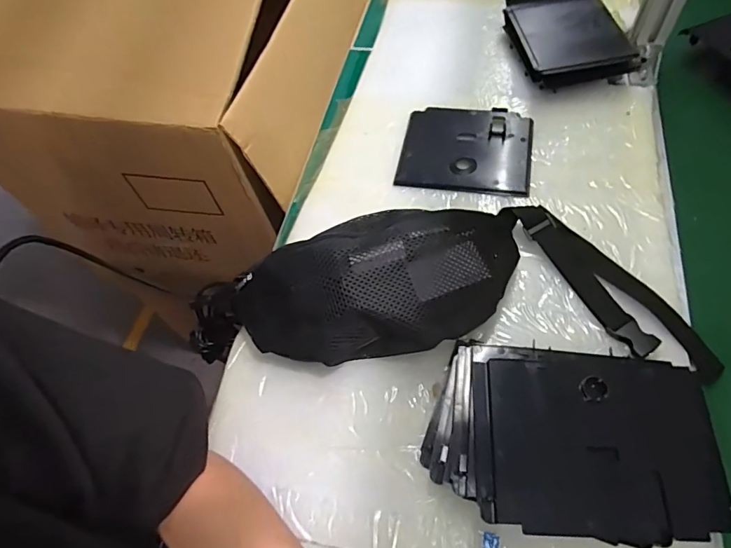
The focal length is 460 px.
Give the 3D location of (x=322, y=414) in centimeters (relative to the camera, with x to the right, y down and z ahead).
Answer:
(-3.8, 12.7, 42.1)

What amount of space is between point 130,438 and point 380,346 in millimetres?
200

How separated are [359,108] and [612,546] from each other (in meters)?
0.55

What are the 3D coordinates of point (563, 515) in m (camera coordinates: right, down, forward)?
(0.139, 0.169, 0.310)

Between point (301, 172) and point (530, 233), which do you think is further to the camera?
point (301, 172)

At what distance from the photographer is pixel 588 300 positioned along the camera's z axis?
43.5 centimetres

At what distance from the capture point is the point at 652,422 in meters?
0.34

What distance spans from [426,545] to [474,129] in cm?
45.2

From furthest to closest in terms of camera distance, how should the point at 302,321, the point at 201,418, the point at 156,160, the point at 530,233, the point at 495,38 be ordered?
the point at 495,38
the point at 156,160
the point at 530,233
the point at 302,321
the point at 201,418

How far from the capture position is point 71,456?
0.891 ft

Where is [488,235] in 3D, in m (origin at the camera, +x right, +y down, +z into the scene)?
(0.119, -0.037, 0.431)

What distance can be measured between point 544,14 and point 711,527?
0.64 metres

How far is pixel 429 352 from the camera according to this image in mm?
437

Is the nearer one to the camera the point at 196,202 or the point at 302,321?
the point at 302,321

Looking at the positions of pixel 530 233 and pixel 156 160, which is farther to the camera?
pixel 156 160

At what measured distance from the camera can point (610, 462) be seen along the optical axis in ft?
1.07

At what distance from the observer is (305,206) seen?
0.55m

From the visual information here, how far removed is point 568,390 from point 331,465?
0.21m

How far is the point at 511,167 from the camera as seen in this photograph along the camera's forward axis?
0.53m

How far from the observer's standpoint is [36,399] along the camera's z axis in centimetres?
24.5

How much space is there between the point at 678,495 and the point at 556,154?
0.38 metres

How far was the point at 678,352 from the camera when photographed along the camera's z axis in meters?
0.39

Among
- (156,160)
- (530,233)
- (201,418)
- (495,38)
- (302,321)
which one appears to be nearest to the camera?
(201,418)
